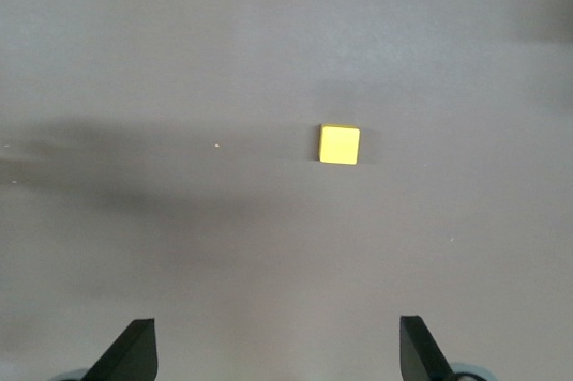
Prompt: Distance, please: fingertips to the yellow cube seen at x=340, y=140. Use inches. Format: JSON
Response: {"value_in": 16.4}

